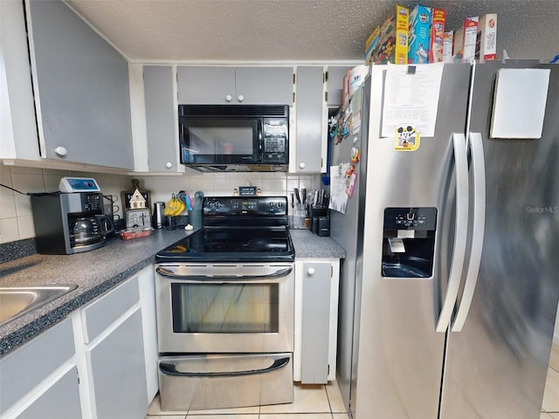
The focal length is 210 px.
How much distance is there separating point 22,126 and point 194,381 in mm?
1418

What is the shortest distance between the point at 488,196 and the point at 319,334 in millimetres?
1056

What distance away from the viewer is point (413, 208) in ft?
2.94

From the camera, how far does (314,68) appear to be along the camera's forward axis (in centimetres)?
143

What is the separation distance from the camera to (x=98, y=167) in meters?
1.22

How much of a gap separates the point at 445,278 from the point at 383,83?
33.8 inches

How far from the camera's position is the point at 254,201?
1.75 meters

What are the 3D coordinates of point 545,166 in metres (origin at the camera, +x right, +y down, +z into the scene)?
(1.08, -0.18, 0.86)

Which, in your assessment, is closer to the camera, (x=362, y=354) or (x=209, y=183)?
(x=362, y=354)

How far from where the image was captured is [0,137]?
2.55 ft

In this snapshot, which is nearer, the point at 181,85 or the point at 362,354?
the point at 362,354

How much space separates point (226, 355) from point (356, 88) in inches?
62.9

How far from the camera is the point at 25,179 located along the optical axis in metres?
1.10

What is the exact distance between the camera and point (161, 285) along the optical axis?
1138mm

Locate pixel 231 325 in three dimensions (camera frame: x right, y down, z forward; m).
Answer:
(-0.26, 0.64, 1.17)

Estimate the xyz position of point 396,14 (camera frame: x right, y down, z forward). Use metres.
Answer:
(0.54, -0.91, 0.98)

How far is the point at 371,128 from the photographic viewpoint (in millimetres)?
874

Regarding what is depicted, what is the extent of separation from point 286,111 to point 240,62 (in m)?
0.46

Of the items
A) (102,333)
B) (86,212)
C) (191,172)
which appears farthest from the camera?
(191,172)

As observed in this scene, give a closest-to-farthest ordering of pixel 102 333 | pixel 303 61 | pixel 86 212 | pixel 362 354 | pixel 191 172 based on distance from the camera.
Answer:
pixel 102 333, pixel 362 354, pixel 86 212, pixel 303 61, pixel 191 172

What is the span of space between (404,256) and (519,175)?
544 millimetres

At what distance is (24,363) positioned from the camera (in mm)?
571

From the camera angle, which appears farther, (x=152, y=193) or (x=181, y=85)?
(x=152, y=193)
